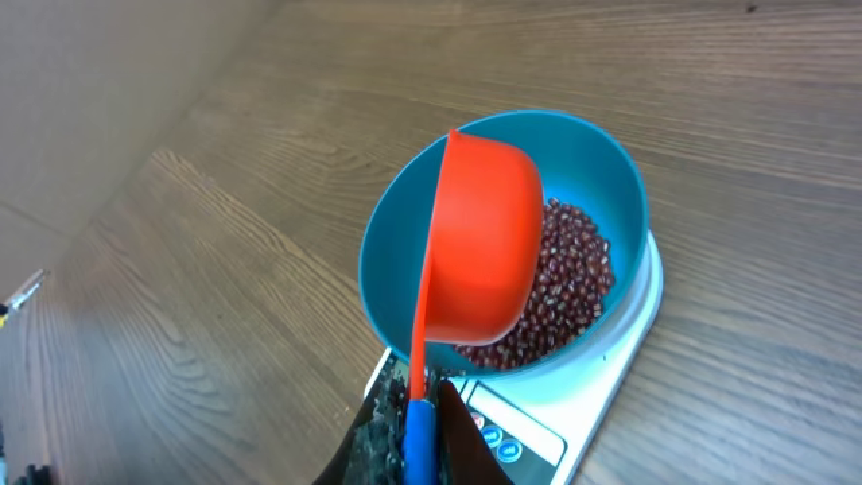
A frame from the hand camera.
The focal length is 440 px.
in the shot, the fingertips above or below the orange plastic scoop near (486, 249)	below
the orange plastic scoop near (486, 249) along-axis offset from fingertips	3.1 cm
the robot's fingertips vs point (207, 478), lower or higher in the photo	higher
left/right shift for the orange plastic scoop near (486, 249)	right: 1.6 cm
